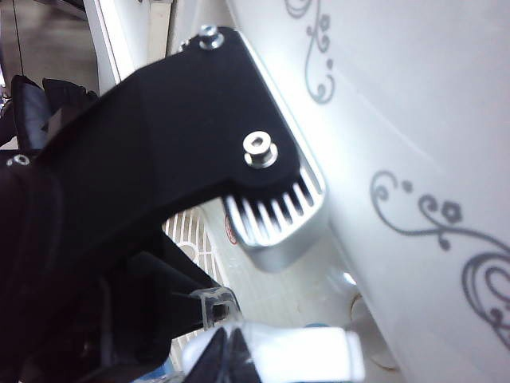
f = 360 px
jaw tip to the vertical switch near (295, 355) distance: 0.020 meters.
